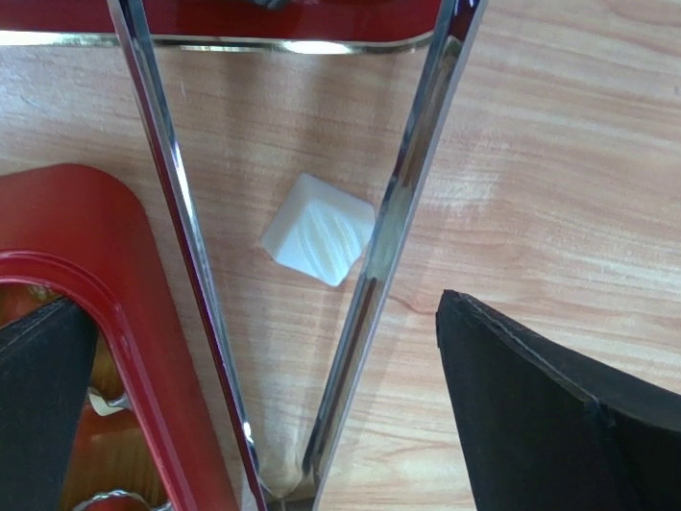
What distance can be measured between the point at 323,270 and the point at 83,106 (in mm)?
84

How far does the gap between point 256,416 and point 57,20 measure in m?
0.152

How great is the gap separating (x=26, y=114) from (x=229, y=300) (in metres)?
0.085

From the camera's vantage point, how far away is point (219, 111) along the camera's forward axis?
17.4cm

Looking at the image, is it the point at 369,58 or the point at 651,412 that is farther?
the point at 369,58

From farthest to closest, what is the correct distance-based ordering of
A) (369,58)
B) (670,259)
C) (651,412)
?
(670,259)
(369,58)
(651,412)

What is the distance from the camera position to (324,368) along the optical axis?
227 mm

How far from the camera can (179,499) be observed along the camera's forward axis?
16.3 cm

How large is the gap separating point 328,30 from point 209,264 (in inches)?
3.22

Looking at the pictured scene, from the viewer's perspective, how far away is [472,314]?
129mm

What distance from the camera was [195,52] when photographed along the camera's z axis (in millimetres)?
164

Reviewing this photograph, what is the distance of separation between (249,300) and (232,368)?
0.091ft

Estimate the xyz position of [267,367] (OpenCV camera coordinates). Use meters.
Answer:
(-0.027, 0.040, 0.222)

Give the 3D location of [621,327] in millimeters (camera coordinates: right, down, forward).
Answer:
(102, 26, 240)

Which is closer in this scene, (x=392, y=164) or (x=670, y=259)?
(x=392, y=164)

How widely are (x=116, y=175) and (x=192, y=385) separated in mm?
75

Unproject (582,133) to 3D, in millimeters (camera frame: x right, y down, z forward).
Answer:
(73, -38, 198)

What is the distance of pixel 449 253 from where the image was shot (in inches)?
8.32

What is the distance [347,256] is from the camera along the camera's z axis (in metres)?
0.187

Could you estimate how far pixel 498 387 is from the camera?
0.374ft

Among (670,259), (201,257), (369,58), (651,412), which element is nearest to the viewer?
(651,412)

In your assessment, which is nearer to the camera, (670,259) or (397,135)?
(397,135)

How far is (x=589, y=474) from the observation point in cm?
8.4
